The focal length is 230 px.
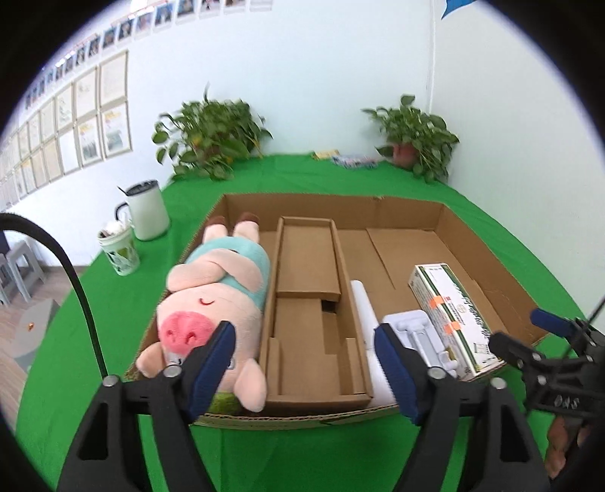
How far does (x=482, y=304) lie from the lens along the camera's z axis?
0.898 feet

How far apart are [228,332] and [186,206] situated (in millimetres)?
530

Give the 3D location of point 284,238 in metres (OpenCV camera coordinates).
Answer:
(-0.025, -0.029, 0.306)

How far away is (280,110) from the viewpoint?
2.902 ft

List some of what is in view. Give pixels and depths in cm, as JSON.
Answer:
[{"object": "green-covered bench", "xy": [113, 302], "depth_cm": 25.8}, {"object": "shallow brown cardboard box", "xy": [333, 202], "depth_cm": 39.8}, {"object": "brown cardboard insert tray", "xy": [310, 302], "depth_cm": 23.8}, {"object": "teal shirt", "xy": [257, 257], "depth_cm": 22.1}, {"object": "dark lid", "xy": [142, 187], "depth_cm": 36.9}, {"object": "patterned paper cup", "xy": [118, 249], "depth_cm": 28.8}]

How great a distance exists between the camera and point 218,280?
0.18 m

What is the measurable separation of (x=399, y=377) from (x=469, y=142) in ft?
3.29

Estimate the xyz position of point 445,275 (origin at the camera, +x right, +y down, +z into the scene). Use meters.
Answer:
(0.189, 0.020, 0.267)

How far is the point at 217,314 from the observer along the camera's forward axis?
14.8 centimetres

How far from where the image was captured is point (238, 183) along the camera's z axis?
0.66 meters

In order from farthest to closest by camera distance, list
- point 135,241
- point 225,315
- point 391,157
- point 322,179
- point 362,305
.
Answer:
point 391,157 → point 322,179 → point 135,241 → point 362,305 → point 225,315

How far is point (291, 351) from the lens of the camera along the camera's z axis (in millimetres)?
188

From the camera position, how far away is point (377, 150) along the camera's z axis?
1.02 meters

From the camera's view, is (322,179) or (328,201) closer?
(328,201)

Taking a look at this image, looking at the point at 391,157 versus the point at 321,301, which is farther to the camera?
the point at 391,157

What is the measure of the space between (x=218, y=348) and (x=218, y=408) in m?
0.07

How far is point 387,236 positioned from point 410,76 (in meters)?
0.99

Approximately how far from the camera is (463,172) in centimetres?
73.9
